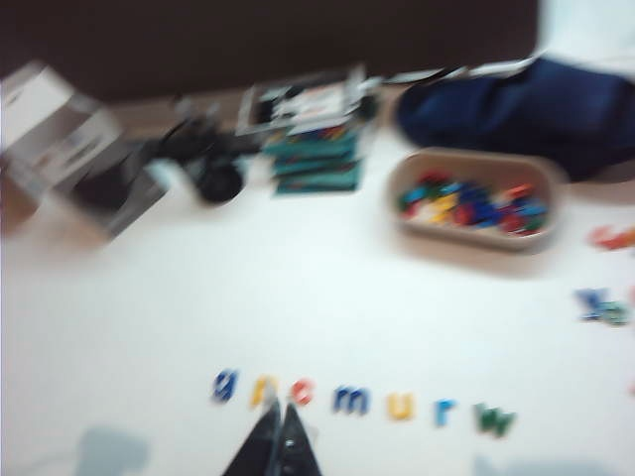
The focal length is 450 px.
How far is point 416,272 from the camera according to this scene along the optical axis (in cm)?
51.9

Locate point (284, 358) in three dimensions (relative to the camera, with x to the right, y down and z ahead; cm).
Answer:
(-4.3, 13.5, 50.1)

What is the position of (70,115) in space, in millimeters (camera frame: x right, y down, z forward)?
(-366, -176, 658)

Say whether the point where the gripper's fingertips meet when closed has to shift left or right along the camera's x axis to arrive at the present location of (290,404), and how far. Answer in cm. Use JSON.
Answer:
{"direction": "left", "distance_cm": 2.5}

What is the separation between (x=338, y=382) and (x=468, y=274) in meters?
0.184

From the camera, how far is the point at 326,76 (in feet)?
2.151

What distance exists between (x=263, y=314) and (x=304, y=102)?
308mm

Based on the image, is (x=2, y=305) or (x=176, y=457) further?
(x=2, y=305)

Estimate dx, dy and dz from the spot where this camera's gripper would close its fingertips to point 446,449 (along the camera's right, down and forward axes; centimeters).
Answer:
(12.0, 15.4, 31.1)

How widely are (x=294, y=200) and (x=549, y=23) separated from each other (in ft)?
1.614

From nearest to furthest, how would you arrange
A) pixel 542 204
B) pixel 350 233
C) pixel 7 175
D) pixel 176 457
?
pixel 176 457, pixel 542 204, pixel 350 233, pixel 7 175

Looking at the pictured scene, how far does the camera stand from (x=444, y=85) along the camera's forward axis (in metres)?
0.607

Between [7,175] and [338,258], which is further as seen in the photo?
[7,175]

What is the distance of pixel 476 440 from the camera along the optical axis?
0.404m

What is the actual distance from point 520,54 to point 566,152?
0.220 m

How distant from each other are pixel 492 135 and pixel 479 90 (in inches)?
2.63

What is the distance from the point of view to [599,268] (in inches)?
18.23

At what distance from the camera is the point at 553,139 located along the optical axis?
1.607 ft

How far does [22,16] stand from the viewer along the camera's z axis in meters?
0.722

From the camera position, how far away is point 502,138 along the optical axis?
52.5 centimetres

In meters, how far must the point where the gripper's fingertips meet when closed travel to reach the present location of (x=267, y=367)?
0.422

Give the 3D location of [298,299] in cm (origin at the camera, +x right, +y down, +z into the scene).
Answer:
(-3.0, 7.6, 54.0)

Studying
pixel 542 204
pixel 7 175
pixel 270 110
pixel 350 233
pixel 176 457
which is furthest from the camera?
pixel 7 175

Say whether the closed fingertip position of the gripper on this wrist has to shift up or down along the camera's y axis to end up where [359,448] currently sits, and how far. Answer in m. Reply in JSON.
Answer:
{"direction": "down", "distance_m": 0.163}

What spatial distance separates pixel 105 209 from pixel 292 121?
304mm

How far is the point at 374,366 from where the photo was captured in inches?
18.44

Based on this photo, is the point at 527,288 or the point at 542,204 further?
the point at 542,204
